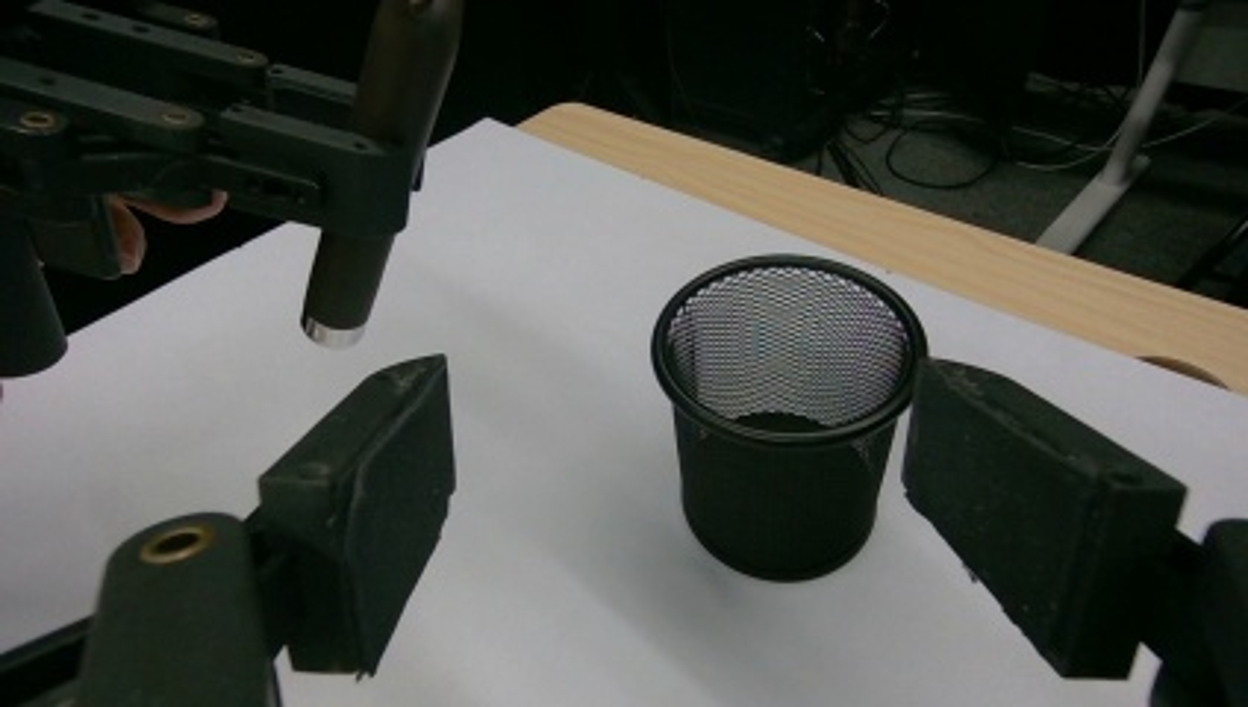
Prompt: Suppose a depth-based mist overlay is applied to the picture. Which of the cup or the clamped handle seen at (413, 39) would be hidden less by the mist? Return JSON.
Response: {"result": "the clamped handle"}

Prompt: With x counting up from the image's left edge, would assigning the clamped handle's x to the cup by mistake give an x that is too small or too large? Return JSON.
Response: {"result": "too small"}

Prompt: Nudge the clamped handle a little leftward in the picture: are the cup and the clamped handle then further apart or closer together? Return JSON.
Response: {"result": "further apart"}

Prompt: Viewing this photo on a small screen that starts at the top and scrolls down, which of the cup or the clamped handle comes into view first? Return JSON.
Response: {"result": "the clamped handle"}

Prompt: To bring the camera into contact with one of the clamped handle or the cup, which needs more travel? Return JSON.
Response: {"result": "the cup"}

